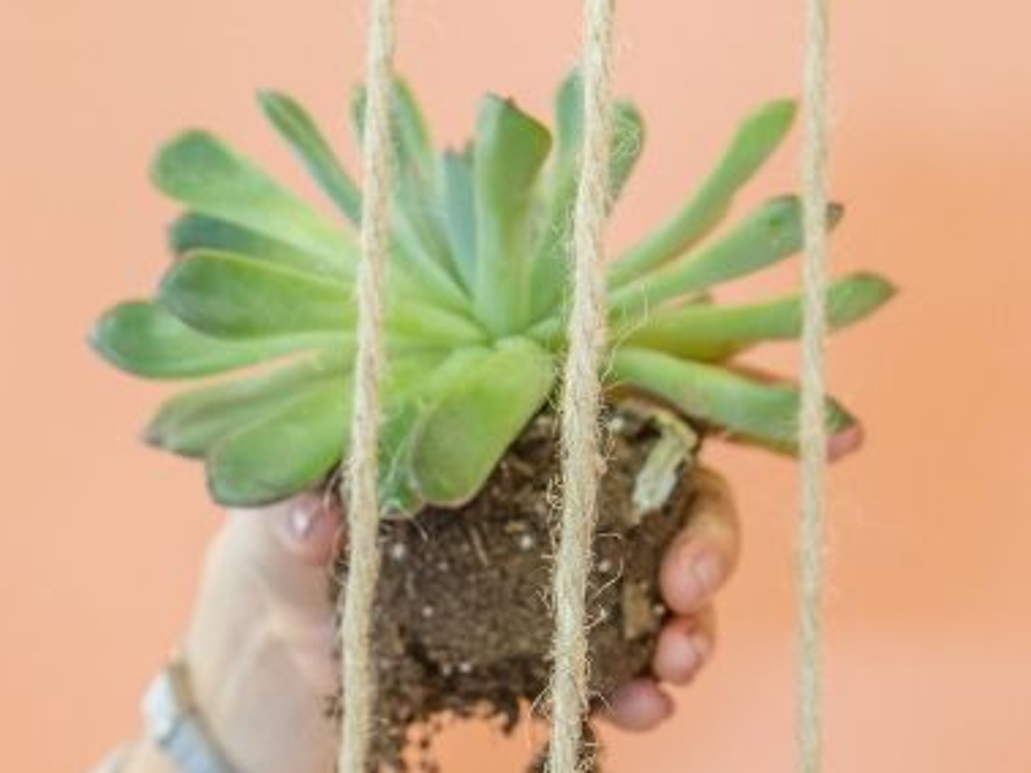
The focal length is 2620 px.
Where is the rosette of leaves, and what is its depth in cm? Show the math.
Location: (447, 303)
Edge pixels: (93, 330), (877, 276)
Size in the image = sqrt((877 - 93)^2 + (330 - 276)^2) = 786 px
Physical size ≈ 16.4 cm
Depth = focal length * physical size / size in the image = 2620 * 16.4 / 786 = 54.7 cm
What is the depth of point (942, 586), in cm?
66.1
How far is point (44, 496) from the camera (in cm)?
84.2
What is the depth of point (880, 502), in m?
0.667
